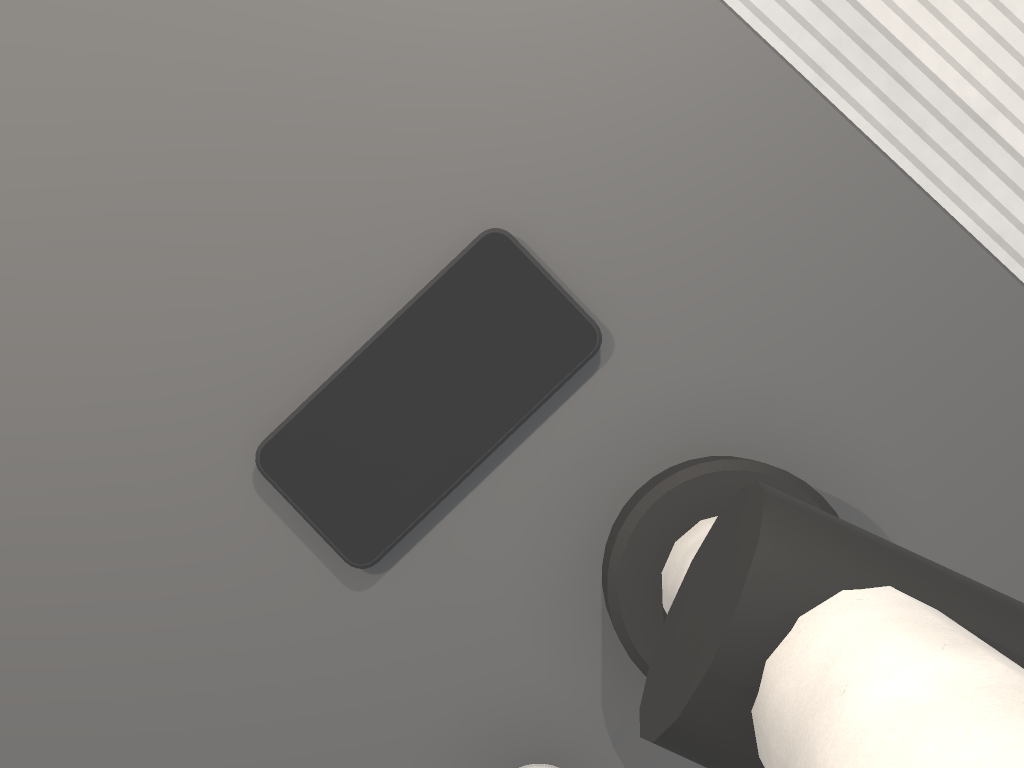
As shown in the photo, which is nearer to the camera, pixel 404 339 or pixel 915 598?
pixel 915 598

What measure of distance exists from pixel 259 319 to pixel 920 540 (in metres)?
0.291

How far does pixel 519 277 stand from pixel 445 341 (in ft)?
0.132

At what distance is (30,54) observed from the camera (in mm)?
507

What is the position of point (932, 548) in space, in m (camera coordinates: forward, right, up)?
(0.506, 0.175, -0.069)

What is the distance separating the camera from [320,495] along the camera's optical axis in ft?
1.631

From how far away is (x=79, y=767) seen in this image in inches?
19.83

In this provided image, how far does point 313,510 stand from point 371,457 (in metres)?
0.032

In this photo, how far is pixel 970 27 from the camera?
4.142 feet

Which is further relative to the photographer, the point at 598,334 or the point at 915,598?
the point at 598,334

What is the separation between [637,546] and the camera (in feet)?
1.544

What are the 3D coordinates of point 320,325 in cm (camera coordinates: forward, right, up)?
(50.6, -8.0, 2.4)

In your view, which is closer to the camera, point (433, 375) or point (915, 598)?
point (915, 598)

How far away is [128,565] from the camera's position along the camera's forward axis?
0.505 metres

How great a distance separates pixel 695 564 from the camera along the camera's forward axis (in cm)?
35.4

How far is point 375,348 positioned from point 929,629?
29.0 cm

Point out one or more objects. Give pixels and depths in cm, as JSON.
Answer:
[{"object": "phone", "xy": [428, 398], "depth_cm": 49.8}]

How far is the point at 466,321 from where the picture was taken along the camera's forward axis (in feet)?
1.634
